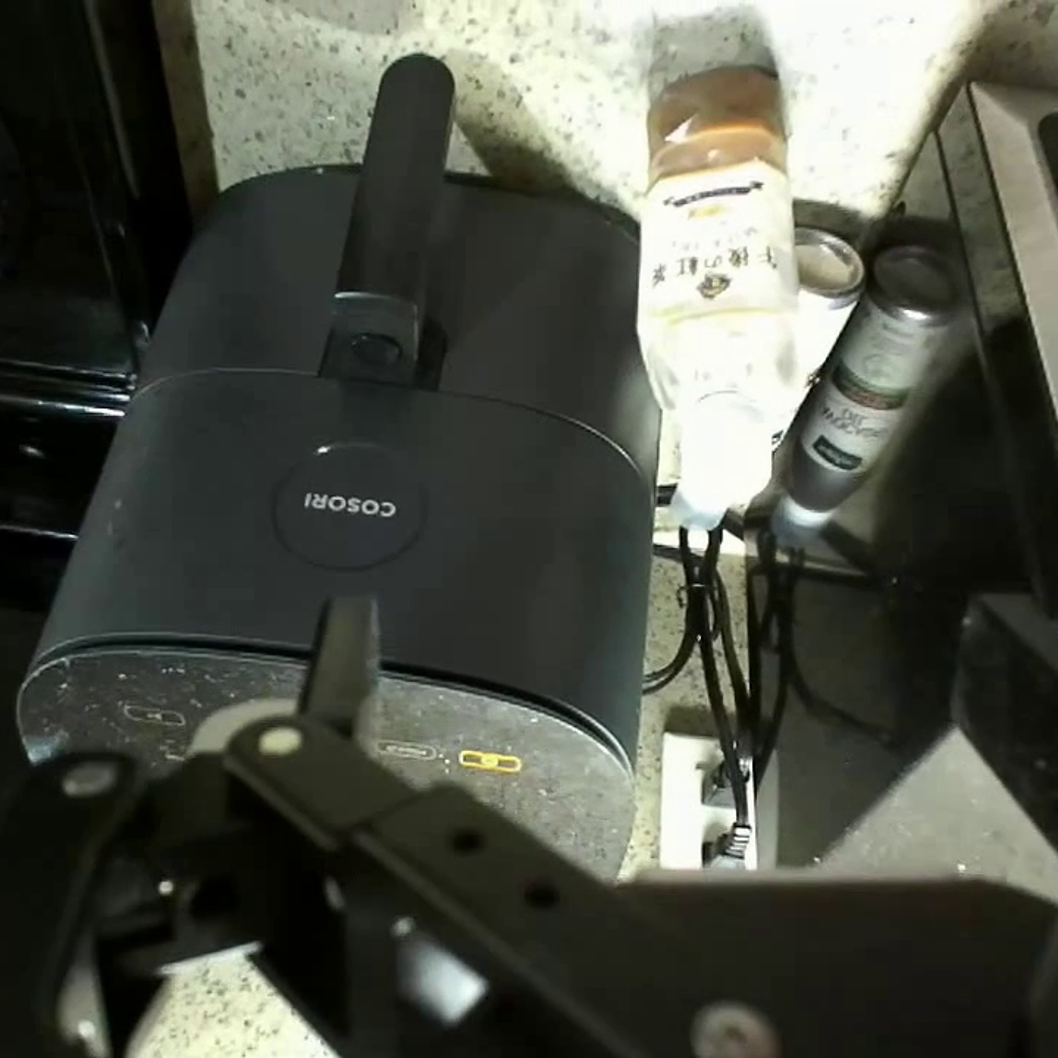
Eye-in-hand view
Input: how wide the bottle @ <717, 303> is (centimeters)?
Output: 5.8 cm
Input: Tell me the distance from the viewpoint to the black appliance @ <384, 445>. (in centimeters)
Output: I'd estimate 42.9 cm.
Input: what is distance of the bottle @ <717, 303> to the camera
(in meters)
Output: Its depth is about 0.391 m.
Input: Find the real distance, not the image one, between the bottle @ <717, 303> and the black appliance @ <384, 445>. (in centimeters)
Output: They're about 13.9 cm apart.
